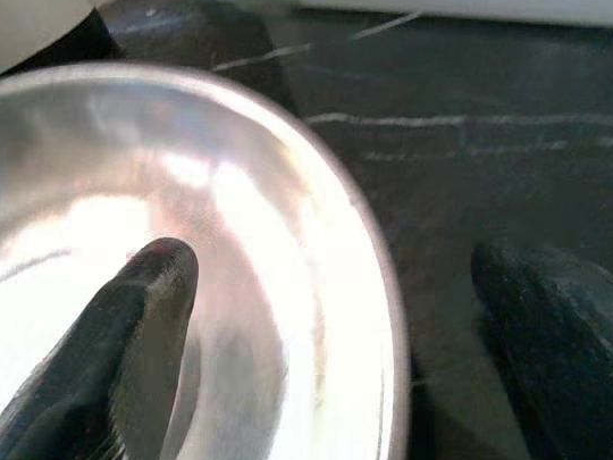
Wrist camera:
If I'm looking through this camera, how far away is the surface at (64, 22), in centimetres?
Roughly 34.1 cm

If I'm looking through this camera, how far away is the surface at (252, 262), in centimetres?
Roughly 13.0 cm

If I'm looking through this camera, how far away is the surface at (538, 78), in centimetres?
Roughly 17.4 cm

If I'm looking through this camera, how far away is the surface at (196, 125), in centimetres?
Roughly 14.0 cm

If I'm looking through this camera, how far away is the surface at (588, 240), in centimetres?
Roughly 12.3 cm

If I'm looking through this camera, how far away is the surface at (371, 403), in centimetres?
Roughly 8.9 cm

